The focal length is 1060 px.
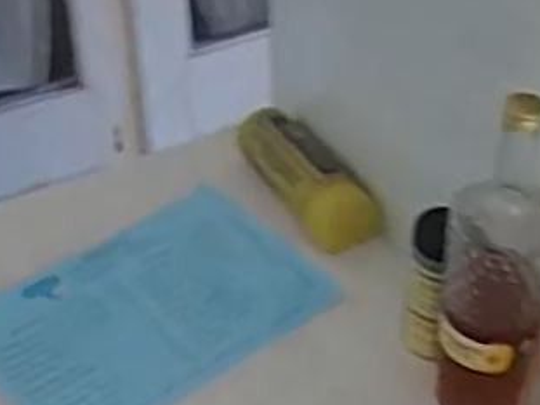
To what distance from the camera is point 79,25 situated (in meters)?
1.971

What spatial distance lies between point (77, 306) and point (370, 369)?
26.7 cm

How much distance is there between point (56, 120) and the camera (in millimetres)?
2026

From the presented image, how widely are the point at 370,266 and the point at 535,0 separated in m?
0.323

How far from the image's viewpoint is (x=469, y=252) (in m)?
0.733

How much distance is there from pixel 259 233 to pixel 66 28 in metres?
1.093

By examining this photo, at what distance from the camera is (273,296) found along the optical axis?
927 millimetres

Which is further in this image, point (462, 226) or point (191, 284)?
point (191, 284)

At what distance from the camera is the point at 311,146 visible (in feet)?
3.436

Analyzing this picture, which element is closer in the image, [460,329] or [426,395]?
[460,329]

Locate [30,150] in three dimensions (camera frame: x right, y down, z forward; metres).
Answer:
(-0.451, -0.098, 2.003)

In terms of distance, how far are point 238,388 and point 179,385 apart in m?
0.050

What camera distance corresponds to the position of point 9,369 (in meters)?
0.880

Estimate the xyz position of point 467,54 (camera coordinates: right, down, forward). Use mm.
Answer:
(156, -116, 826)

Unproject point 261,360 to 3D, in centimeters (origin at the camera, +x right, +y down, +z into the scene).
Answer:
(-0.7, 13.4, 90.0)

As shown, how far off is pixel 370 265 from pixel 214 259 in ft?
0.466

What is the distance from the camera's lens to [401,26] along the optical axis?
0.888 meters

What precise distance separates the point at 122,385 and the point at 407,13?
38.9 centimetres

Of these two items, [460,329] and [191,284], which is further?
[191,284]

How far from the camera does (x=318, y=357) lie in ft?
2.934

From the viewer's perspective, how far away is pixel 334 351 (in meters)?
0.896
